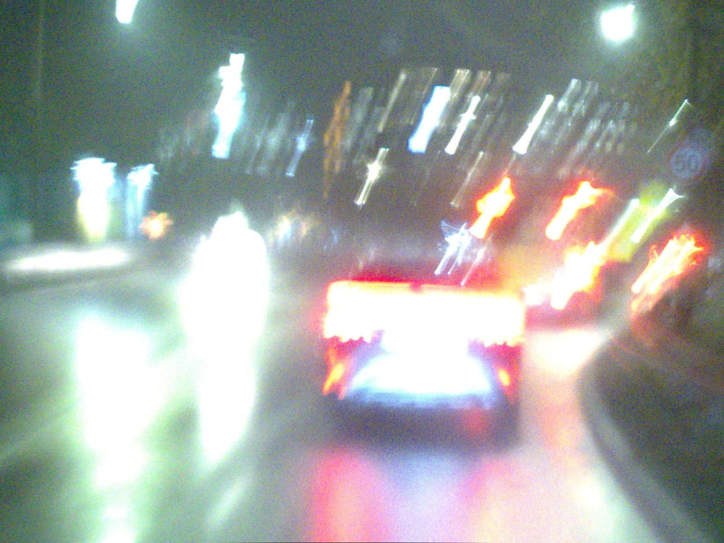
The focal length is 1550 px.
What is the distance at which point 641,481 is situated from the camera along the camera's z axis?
10.3m

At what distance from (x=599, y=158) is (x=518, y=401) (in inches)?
375

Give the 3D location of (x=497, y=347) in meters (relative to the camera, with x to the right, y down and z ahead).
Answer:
(1.09, 0.61, 12.43)

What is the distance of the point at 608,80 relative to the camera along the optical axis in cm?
2131

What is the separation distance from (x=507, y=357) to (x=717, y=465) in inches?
87.3

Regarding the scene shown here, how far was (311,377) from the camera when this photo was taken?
41.1 ft

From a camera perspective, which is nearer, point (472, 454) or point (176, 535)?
point (176, 535)

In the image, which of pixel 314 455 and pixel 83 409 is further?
pixel 83 409

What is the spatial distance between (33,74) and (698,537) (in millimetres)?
32664

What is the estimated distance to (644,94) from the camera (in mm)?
25978

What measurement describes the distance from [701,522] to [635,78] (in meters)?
18.0

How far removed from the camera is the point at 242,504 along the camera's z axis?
9.26 m

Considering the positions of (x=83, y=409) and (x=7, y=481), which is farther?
(x=83, y=409)

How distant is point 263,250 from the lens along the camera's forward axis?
2702 inches

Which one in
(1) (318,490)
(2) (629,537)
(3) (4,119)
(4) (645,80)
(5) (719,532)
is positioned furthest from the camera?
(3) (4,119)

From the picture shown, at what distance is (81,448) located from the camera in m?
11.4

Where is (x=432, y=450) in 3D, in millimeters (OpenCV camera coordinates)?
(561, 1409, 12324)

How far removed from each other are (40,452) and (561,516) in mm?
4195

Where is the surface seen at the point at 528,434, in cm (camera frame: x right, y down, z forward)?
(133, 130, 1248)

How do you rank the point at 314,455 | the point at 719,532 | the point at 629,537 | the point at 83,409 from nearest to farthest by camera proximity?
the point at 719,532 → the point at 629,537 → the point at 314,455 → the point at 83,409

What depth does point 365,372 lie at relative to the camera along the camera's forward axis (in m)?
12.5

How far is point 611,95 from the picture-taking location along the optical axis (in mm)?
21338

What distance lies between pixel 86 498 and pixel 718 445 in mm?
5056
